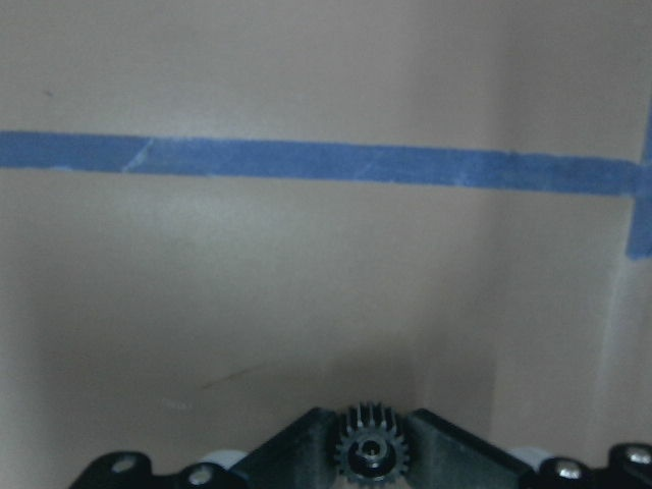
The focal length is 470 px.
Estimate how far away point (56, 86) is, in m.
0.13
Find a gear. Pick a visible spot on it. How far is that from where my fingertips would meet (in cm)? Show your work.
Where the fingertips would meet: pixel (365, 415), depth ≈ 16.0 cm
Gear: pixel (372, 457), depth ≈ 13.2 cm
Forward = object depth − fingertip depth = 13.2 − 16.0 = -2.8 cm
Right of the fingertips ≈ 0.0 cm
Down from the fingertips ≈ 0.2 cm
Straight-line distance = √(forward² + right² + down²) = √((-2.8)² + 0.0² + 0.2²) = 2.8 cm
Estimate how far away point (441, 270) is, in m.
0.13
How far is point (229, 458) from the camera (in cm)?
11.5
